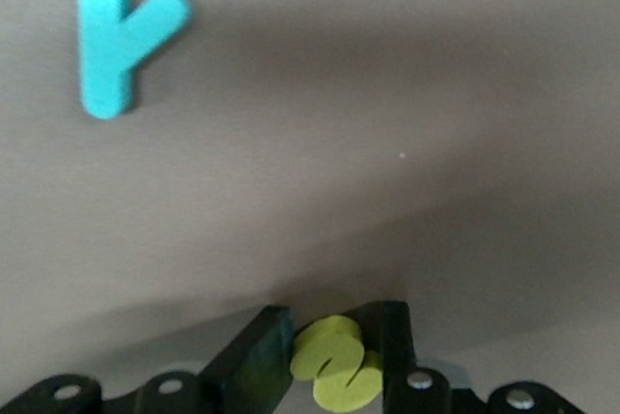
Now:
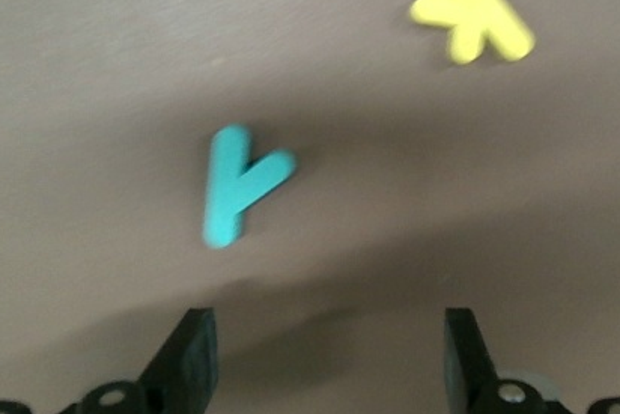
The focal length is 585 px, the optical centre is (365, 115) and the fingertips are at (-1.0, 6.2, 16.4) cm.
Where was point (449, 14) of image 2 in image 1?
out of view
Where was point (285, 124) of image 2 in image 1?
out of view
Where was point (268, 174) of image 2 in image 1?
[156, 23]
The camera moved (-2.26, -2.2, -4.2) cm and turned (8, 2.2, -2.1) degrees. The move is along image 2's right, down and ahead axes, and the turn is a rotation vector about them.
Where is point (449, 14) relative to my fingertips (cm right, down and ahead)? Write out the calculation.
In image 1: out of view, so can't triangulate
Estimated depth ≈ 17.4 cm
Right of the camera = (x − centre x) × depth / focal length = (449 − 365) × 17.4 / 585 = 2.5 cm
Down from the camera = (y − centre y) × depth / focal length = (14 − 115) × 17.4 / 585 = -3.0 cm
From the fingertips = (right, down, depth) − fingertips = (2.5, -3.0, 17.4) − (-1.0, 6.2, 16.4) = (3.5, -9.2, 1.0) cm
Between the fingers? no
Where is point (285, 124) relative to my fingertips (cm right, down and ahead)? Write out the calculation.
In image 1: out of view, so can't triangulate
Estimated depth ≈ 17.6 cm
Right of the camera = (x − centre x) × depth / focal length = (285 − 365) × 17.6 / 585 = -2.4 cm
Down from the camera = (y − centre y) × depth / focal length = (124 − 115) × 17.6 / 585 = 0.3 cm
From the fingertips = (right, down, depth) − fingertips = (-2.4, 0.3, 17.6) − (-1.0, 6.2, 16.4) = (-1.4, -5.9, 1.2) cm
Between the fingers? no
